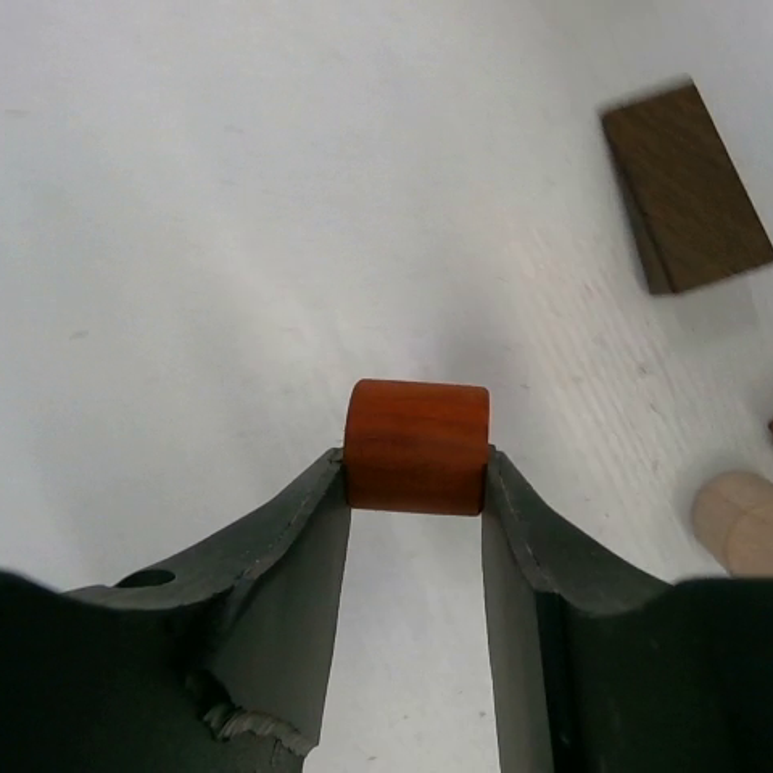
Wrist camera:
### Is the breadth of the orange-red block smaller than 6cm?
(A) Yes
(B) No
A

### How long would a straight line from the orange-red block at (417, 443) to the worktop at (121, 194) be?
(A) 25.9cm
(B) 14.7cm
B

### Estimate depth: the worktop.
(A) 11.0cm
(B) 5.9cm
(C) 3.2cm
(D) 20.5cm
D

